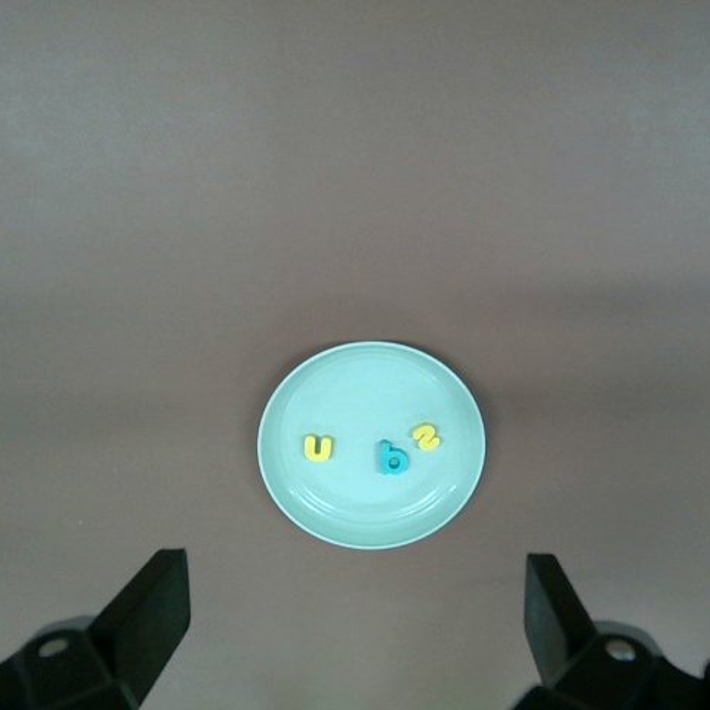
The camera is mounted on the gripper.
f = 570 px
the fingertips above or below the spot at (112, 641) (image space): Above.
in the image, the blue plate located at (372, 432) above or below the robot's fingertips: Above.
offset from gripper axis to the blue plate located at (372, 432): 0.4 inches to the left; 1.9 inches down.
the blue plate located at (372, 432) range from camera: 20.3 inches.
